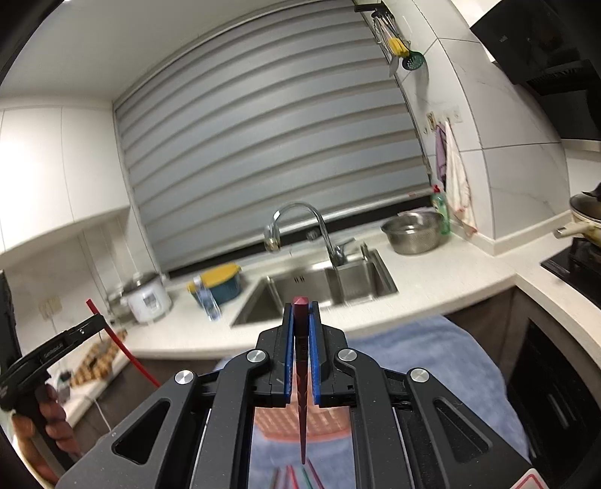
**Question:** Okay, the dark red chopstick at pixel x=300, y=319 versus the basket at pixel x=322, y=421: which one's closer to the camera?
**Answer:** dark red chopstick

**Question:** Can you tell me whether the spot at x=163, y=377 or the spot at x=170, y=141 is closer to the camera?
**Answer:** spot at x=163, y=377

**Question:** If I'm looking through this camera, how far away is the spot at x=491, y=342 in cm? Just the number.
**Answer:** 55.7

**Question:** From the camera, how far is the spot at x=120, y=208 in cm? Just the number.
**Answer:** 109.9

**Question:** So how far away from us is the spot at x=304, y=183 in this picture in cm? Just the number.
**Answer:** 108.1

